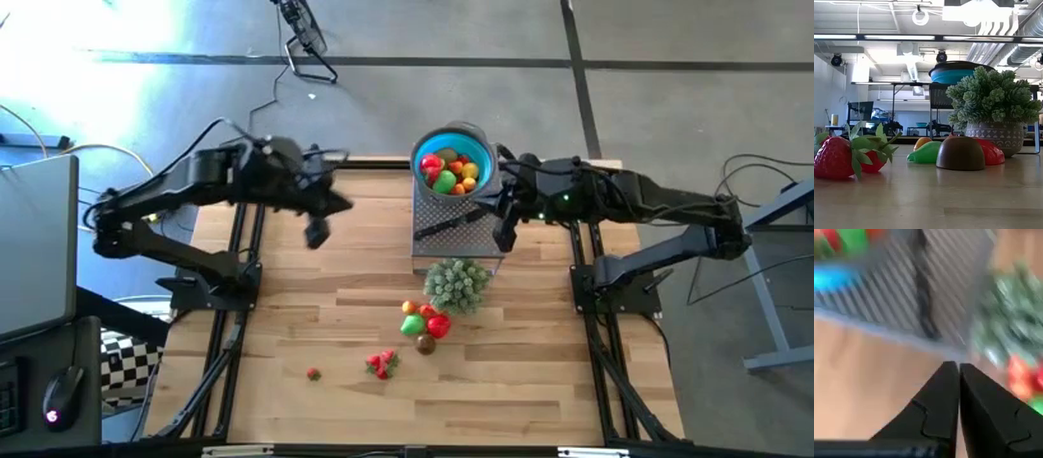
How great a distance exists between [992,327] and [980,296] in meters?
0.041

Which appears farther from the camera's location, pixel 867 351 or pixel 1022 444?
pixel 867 351

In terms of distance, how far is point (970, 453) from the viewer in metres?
0.091

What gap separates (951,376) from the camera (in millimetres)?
93

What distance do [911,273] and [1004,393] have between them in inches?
13.02

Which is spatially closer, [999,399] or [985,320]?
[999,399]

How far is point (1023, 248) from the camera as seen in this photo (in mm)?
609

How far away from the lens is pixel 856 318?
1.175ft

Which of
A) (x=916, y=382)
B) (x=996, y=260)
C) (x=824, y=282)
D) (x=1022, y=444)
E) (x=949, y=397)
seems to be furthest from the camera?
(x=996, y=260)

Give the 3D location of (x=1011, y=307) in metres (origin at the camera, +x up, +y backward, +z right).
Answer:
(0.045, -0.383, 0.103)

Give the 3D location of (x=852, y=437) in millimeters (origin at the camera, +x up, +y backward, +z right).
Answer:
(-127, -430, -104)

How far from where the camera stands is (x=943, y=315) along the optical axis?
0.367 meters

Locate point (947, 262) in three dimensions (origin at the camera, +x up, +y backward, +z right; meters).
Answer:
(0.107, -0.404, 0.024)

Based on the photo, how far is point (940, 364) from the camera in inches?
19.11

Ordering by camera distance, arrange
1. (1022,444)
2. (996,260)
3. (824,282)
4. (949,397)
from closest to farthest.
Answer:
(1022,444), (949,397), (824,282), (996,260)

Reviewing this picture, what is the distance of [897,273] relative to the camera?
0.392 m

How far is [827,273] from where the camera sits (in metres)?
0.306

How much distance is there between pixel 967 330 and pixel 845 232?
0.172 meters

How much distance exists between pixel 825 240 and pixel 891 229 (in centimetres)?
7.0

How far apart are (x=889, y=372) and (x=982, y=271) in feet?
0.661

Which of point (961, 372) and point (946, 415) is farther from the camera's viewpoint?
point (961, 372)

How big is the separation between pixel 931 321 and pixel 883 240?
10.3 cm

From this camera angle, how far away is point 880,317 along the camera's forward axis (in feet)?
1.182
